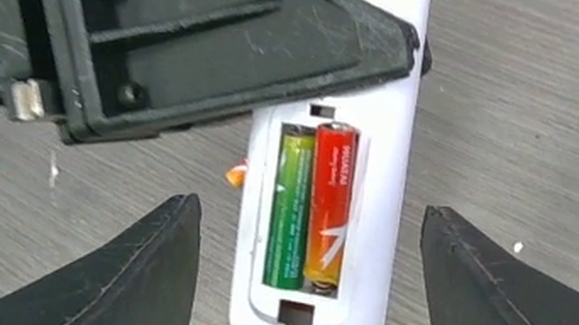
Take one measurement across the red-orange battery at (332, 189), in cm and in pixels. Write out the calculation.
Actual size ≈ 4.5 cm
Endpoints: (323, 291), (338, 124)
Apparent size = sqrt((338 - 323)^2 + (291 - 124)^2) = 168 px
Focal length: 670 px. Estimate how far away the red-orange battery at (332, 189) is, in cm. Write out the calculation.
Depth = focal length * actual size / apparent size = 670 * 4.5 / 168 = 17.9 cm
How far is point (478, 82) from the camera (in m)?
0.367
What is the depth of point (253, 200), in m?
0.181
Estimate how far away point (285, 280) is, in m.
0.177
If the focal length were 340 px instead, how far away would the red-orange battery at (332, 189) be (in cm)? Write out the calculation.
Depth = focal length * actual size / apparent size = 340 * 4.5 / 168 = 9.1 cm
